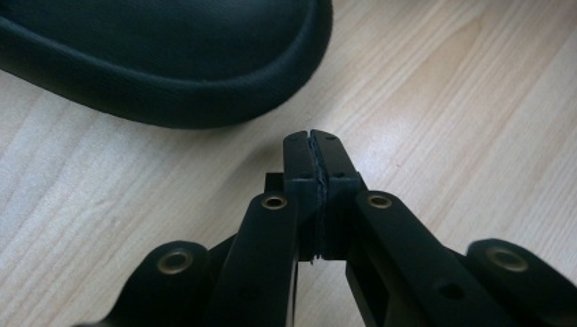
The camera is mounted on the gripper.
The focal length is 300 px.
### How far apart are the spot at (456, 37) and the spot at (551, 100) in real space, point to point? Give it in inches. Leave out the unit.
2.1

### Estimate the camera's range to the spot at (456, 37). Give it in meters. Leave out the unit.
0.132

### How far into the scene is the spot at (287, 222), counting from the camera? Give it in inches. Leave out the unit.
2.7

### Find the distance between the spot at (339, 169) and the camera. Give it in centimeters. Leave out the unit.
8.1

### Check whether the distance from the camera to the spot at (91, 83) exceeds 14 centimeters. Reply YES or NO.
NO.

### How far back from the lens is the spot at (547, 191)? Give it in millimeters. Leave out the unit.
130

